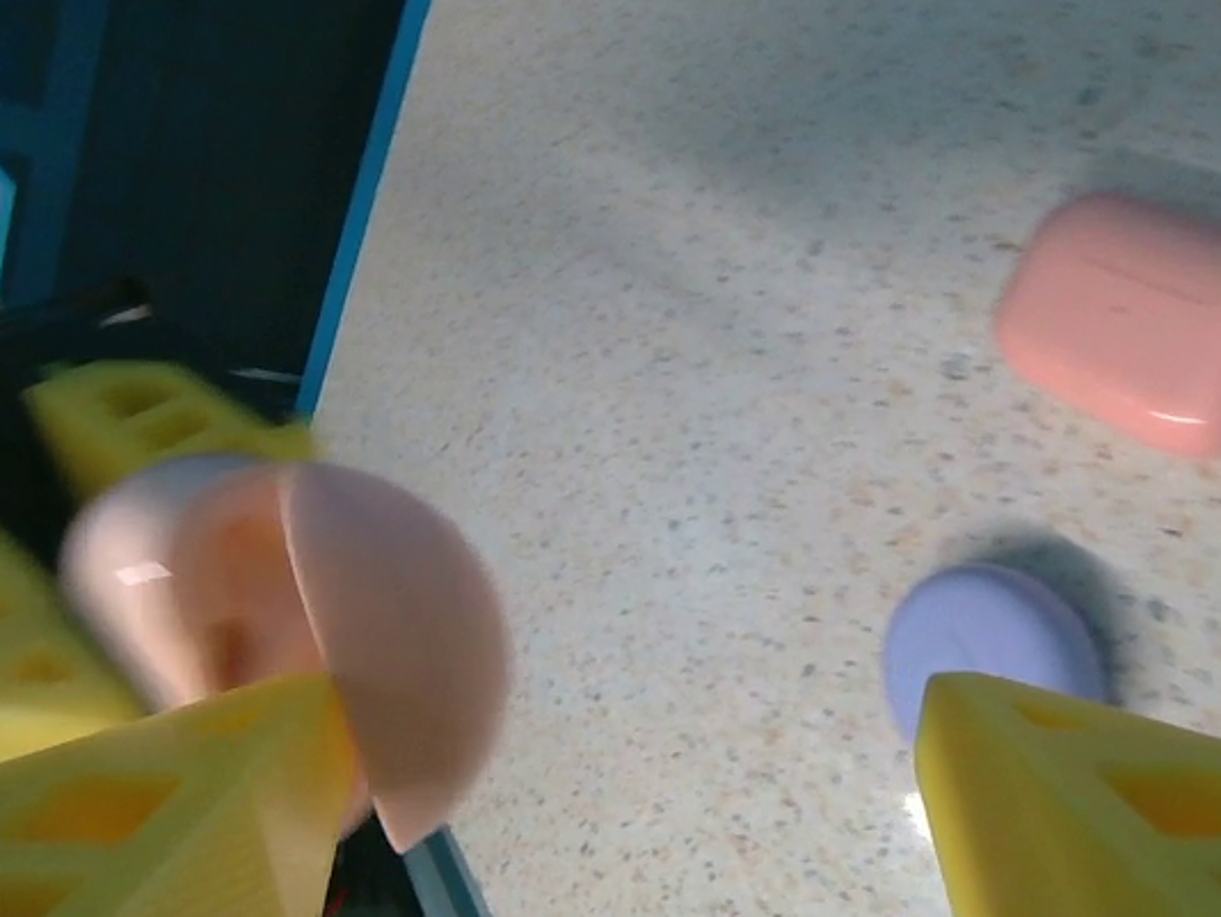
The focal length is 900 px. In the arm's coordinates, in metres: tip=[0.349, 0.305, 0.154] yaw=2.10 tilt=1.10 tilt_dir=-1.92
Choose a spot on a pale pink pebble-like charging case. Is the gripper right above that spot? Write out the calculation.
Pale pink pebble-like charging case: at (220, 570)
Where the gripper would land: (1190, 680)
Offset right in the image ≈ -0.022 m
Offset up in the image ≈ 0.015 m
Image right, in the arm's axes = (cos(yaw), sin(yaw)) = (cos(2.10), sin(2.10)) = (-0.505, 0.863)
Image up, in the arm's axes = (-sin(yaw), cos(yaw)) = (-0.863, -0.505)
Move = offset right × image right + offset up × image up = -0.022 × (-0.505, 0.863) + 0.015 × (-0.863, -0.505) = (-0.002, -0.027) m
Target = tip + move = (0.349, 0.305) + (-0.002, -0.027) = (0.347, 0.278) m
Distance to move = √((-0.002)² + (-0.027)²) = 0.027 m
Lined up (within 0.02 m)? 0.027 ≥ 0.02, so no
